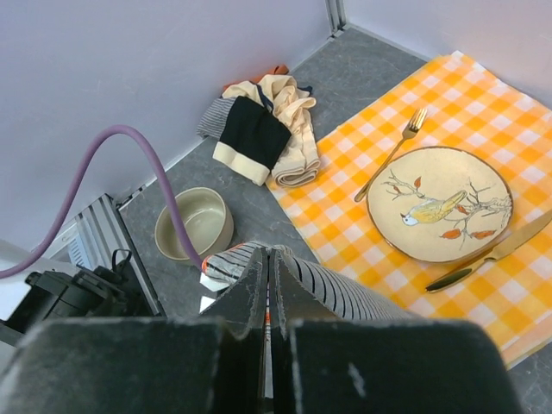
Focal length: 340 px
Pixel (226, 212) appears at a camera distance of 58.3 centimeters.
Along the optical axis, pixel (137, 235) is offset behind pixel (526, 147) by 18.8 centimeters.
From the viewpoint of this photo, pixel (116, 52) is 63.3 centimeters away.
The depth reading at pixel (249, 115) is 66.5 centimeters.
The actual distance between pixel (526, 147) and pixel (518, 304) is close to 25.1 centimeters.
